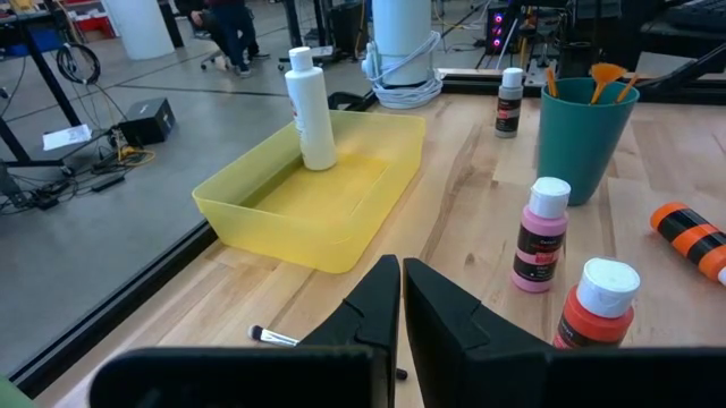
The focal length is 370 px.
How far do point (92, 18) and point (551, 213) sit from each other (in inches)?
210.65

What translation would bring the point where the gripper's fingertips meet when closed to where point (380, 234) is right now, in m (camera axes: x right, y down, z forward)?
(0.006, 0.010, 0.297)

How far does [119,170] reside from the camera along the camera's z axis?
2386 millimetres

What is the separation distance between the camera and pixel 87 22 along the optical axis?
4017mm

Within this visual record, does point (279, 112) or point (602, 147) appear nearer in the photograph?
point (602, 147)

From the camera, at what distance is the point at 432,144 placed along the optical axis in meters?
0.556

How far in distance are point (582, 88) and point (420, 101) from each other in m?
0.354

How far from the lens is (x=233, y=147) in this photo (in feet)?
7.960

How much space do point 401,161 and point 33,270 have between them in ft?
6.825

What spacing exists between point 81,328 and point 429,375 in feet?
1.169

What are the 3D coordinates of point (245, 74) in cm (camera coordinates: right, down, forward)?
(-118.4, -131.1, 359.3)

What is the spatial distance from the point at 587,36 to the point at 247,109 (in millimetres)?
2678

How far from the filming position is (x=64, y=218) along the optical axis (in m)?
2.019

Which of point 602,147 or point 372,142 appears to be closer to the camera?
point 602,147

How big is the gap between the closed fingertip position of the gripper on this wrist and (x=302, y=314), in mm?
237

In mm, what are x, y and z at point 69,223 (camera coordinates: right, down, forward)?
(-1609, 88, 1973)

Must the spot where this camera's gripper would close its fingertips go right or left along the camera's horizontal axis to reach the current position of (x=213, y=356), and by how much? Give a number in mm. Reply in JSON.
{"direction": "left", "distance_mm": 25}

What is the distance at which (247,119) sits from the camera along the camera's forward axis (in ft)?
8.998

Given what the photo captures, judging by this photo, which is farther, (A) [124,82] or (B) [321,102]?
(A) [124,82]

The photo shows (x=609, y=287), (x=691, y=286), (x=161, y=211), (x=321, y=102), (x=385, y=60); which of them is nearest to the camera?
(x=609, y=287)

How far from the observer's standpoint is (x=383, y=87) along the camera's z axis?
2.374 ft

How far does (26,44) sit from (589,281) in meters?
3.343

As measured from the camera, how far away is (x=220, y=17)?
10.922 ft

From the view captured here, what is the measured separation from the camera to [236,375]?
3.6 cm

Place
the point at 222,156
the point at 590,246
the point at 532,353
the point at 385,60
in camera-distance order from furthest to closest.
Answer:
the point at 222,156 → the point at 385,60 → the point at 590,246 → the point at 532,353

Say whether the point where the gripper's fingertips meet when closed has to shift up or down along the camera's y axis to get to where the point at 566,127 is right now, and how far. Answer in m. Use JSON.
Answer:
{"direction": "up", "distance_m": 0.099}

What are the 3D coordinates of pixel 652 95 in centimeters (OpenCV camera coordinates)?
(50.1, -19.6, 63.5)
